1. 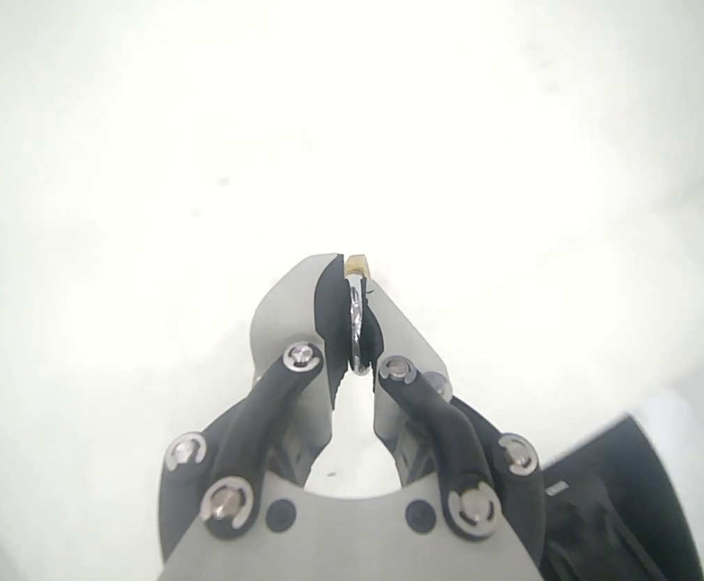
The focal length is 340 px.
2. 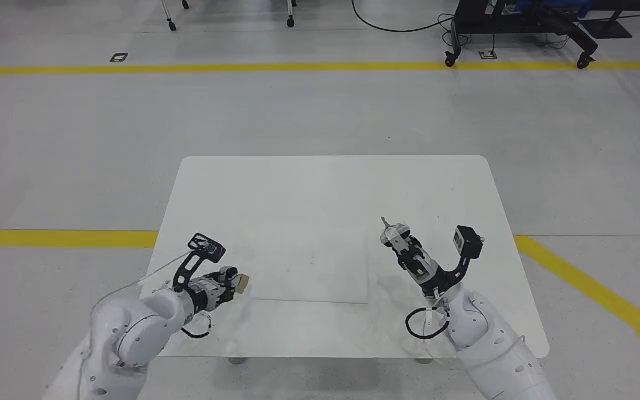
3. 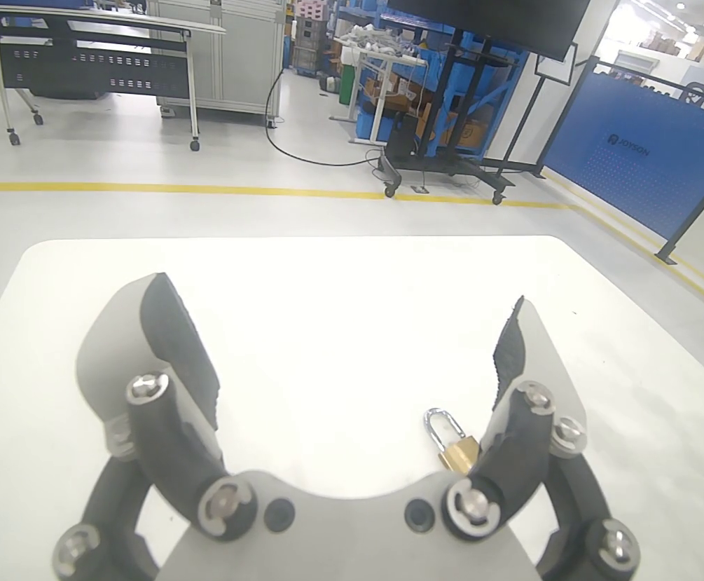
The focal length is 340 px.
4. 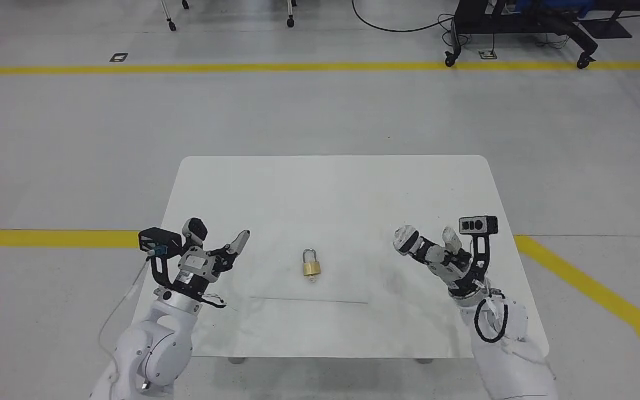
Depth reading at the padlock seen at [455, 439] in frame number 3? 351 mm
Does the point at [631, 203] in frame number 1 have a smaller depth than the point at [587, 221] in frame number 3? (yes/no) yes
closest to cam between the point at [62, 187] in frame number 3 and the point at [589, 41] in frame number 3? the point at [62, 187] in frame number 3
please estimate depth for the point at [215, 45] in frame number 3 2410 mm
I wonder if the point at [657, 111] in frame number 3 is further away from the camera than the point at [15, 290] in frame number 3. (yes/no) yes
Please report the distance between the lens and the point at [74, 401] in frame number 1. 198 mm
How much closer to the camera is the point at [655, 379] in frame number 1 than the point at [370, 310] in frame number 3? 246 mm
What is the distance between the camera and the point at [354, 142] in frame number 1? 203 mm
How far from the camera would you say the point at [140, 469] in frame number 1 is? 202 mm
